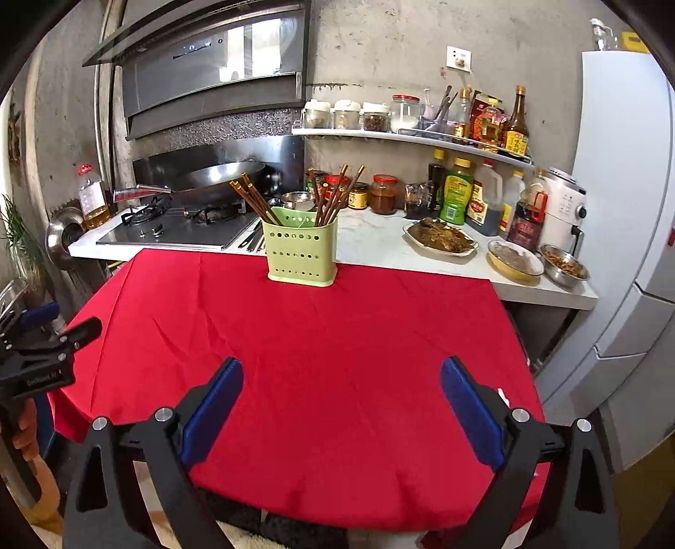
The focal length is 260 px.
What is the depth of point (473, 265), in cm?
63.5
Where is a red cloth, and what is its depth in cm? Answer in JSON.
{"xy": [343, 429], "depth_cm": 29.5}
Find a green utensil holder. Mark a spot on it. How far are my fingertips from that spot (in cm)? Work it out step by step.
Where the fingertips would meet: pixel (342, 360), depth ≈ 12.9 cm
Green utensil holder: pixel (298, 248), depth ≈ 48.5 cm
Ahead = object depth - fingertip depth = 48.5 - 12.9 = 35.6 cm
Right of the fingertips ≈ -8.0 cm
Down from the fingertips ≈ -11.1 cm
Distance = √(ahead² + right² + down²) = √(35.6² + (-8.0)² + (-11.1)²) = 38.1 cm
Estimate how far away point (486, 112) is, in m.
0.59
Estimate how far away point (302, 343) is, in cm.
40.9
